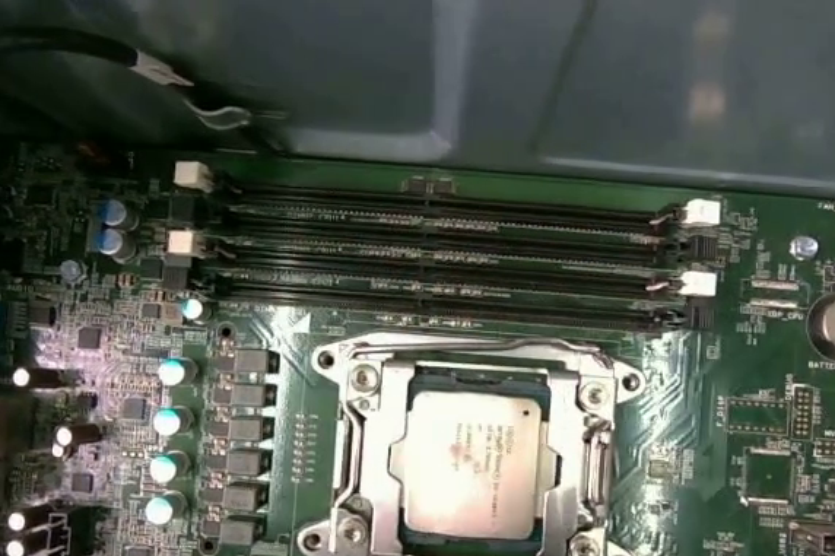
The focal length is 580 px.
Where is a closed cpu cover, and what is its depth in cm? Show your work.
Position in the image: (377, 451)
Endpoints: (337, 456), (611, 467)
Size in the image = sqrt((611 - 337)^2 + (467 - 456)^2) = 274 px
Real size: about 8.2 cm
Distance = focal length * real size / size in the image = 580 * 8.2 / 274 = 17.4 cm
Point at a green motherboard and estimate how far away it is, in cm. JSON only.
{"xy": [783, 423], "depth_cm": 17.9}
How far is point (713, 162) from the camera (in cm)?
16.7
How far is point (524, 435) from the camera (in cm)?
17.1
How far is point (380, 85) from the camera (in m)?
0.14
